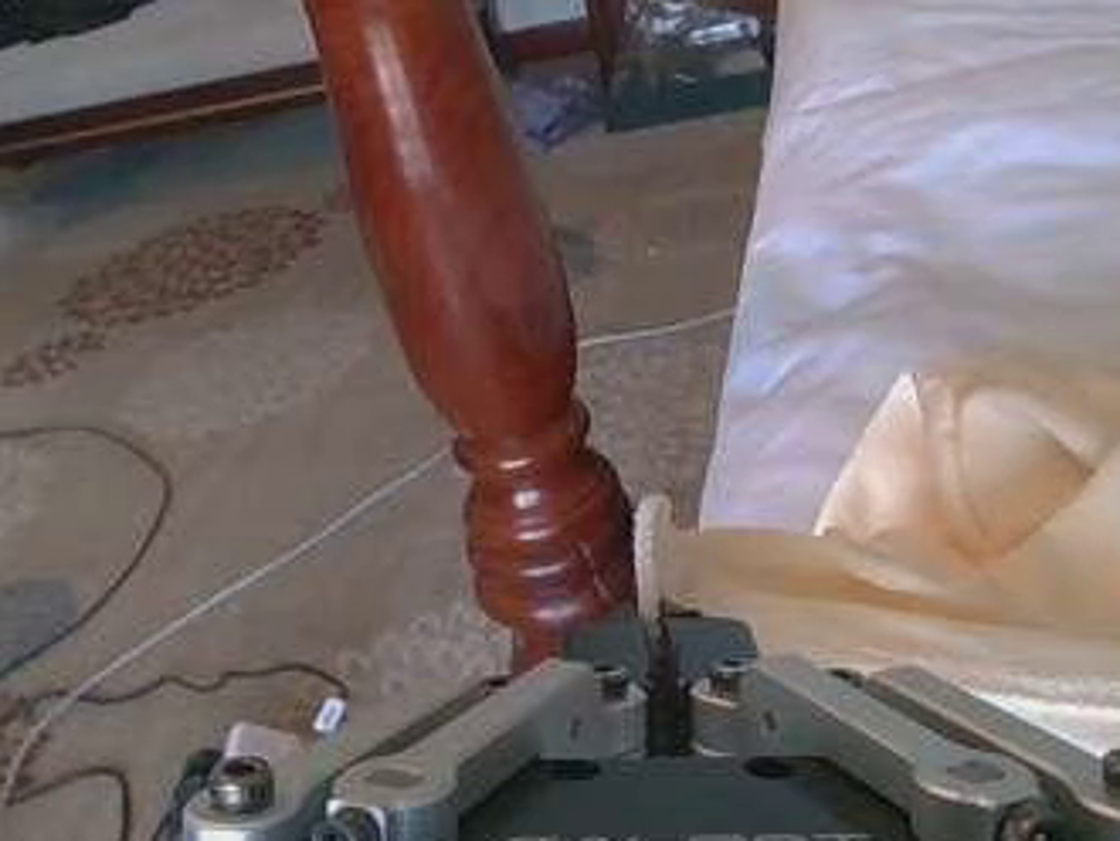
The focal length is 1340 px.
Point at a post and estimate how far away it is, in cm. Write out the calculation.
Position in the image: (395, 86)
Endpoints: (326, 87), (481, 37)
Span in pixels = √((481 - 326)² + (87 - 37)²) = 163 px
Real span ≈ 7.9 cm
Distance = focal length × real span / span in pixels = 1340 × 7.9 / 163 = 64.9 cm
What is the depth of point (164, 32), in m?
3.319
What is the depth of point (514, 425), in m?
0.726
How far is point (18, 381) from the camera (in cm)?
248.9
